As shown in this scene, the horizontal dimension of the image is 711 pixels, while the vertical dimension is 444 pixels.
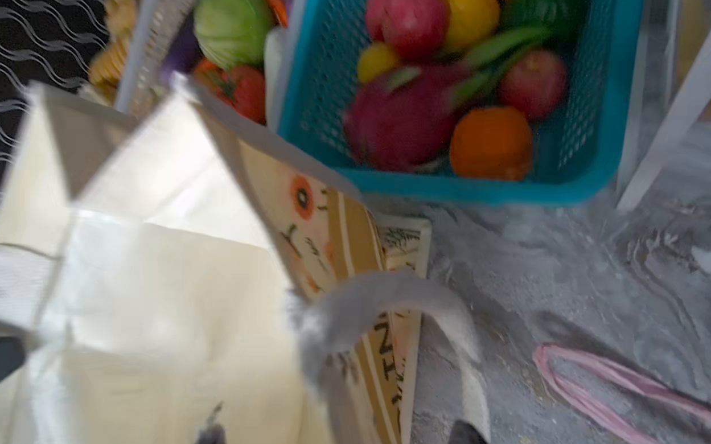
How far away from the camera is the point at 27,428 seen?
7.90 inches

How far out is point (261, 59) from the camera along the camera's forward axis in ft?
1.536

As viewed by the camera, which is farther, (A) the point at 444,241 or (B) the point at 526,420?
(A) the point at 444,241

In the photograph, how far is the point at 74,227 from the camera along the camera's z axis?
7.58 inches

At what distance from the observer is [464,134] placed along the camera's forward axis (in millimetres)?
325

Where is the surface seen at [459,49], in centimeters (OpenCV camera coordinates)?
(9.3, -14.7, 35.5)

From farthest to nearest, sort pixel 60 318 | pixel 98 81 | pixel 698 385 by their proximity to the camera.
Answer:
pixel 98 81 → pixel 698 385 → pixel 60 318

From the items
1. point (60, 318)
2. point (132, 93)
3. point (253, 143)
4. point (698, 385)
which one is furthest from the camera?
point (132, 93)

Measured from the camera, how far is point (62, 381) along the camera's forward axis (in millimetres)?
204

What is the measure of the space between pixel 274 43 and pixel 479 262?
1.065 ft

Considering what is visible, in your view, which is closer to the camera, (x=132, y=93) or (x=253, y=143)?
(x=253, y=143)

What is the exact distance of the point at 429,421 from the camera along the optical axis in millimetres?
347

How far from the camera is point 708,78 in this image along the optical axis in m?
0.149

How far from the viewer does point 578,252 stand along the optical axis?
0.327 m

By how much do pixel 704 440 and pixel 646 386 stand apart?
0.042 meters

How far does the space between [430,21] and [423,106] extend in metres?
0.074

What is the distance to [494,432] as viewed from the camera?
12.79 inches

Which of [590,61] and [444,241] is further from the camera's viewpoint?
[444,241]

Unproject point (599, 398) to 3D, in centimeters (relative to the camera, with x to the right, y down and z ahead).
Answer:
(18.7, 12.8, 30.2)

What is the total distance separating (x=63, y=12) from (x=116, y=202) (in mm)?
708

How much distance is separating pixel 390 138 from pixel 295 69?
0.114 m

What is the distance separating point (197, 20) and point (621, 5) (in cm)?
42.3

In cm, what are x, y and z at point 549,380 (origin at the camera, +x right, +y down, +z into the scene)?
(15.3, 11.8, 30.9)
